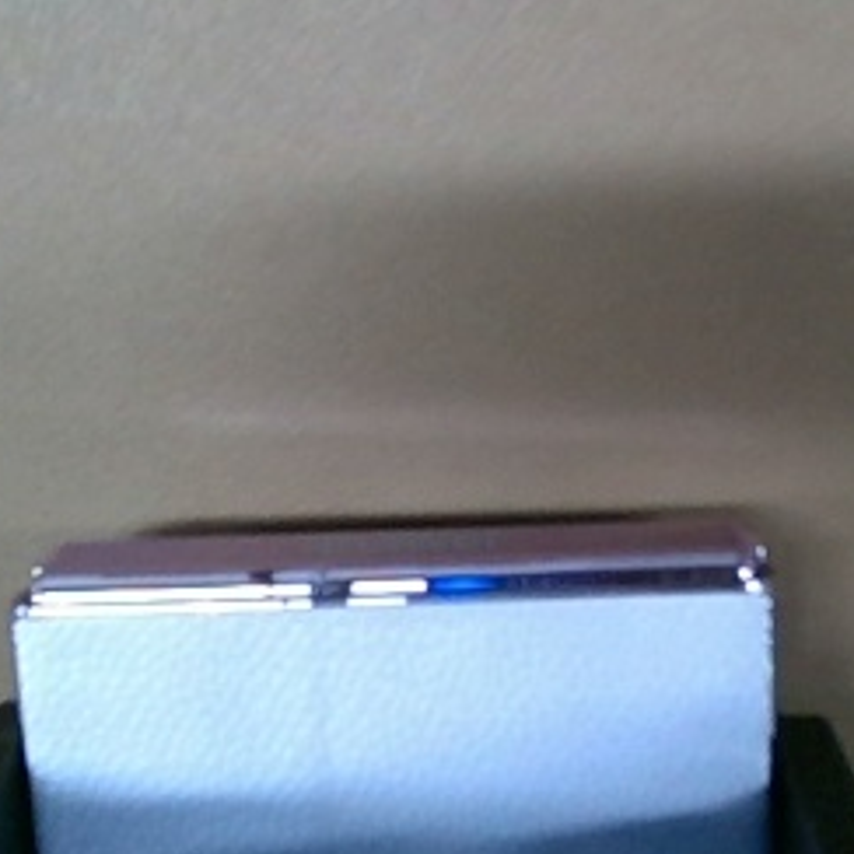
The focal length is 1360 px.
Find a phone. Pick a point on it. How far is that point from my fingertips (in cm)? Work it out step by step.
Where the fingertips would meet: pixel (427, 761), depth ~ 16.4 cm
Phone: pixel (404, 796), depth ~ 14.0 cm
Forward = object depth - fingertip depth = 14.0 - 16.4 = -2.4 cm
Right of the fingertips ~ -0.1 cm
Down from the fingertips ~ -0.5 cm
Total distance = sqrt(forward**2 + right**2 + down**2) = sqrt((-2.4)**2 + (-0.1)**2 + (-0.5)**2) = 2.5 cm
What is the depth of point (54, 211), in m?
0.151
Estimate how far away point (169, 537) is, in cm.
15.3
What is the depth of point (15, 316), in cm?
15.2
